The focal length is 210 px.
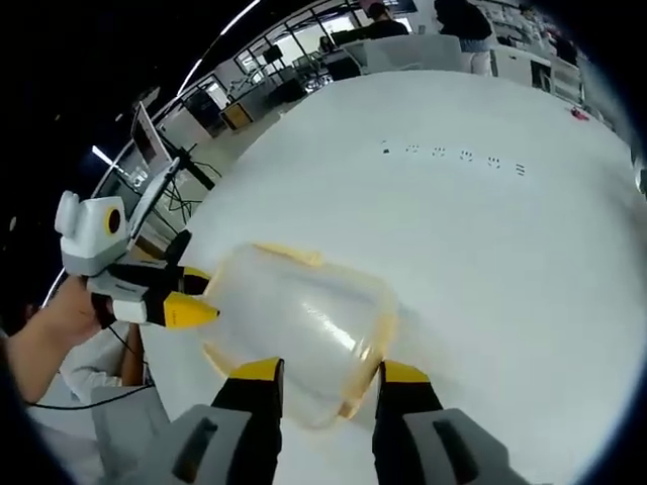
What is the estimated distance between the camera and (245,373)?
0.086 meters

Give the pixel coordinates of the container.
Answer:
(303,318)

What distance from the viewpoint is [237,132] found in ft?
12.533

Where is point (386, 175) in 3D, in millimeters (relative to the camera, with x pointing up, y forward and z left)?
(116, 273, -86)

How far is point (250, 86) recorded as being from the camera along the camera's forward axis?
347.4 cm

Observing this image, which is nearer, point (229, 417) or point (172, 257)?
point (229, 417)

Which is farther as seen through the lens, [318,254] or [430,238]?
[318,254]

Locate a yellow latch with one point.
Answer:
[366,369]

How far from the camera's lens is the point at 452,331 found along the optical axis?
0.494 ft

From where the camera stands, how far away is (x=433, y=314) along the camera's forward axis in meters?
0.166

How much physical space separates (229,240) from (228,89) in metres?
5.323

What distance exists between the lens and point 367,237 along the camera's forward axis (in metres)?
0.235

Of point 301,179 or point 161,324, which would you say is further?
point 301,179

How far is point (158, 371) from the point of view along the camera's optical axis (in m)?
0.294

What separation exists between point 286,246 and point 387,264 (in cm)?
14.0

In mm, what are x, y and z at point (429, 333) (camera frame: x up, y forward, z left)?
(-65, 159, -89)

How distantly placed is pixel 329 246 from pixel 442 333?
159mm

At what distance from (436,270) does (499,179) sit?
162mm

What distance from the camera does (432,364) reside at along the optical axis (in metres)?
0.145
